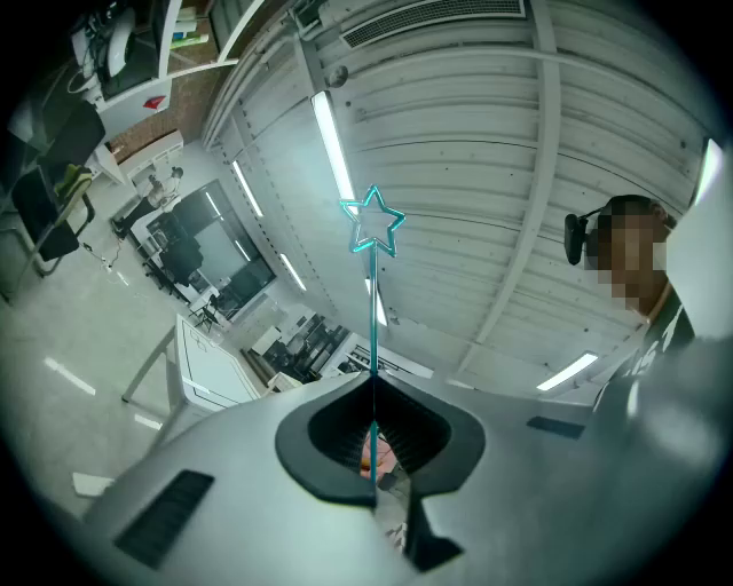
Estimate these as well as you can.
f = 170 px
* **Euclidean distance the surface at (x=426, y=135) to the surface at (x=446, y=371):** 443cm
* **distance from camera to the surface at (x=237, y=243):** 449cm
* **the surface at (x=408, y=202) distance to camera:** 178cm
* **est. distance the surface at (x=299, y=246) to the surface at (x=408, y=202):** 302cm
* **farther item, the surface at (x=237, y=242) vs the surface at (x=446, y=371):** The surface at (x=237, y=242)
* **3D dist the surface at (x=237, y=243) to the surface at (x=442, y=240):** 565cm
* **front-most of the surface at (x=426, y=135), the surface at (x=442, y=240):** The surface at (x=426, y=135)
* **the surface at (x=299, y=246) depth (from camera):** 393cm
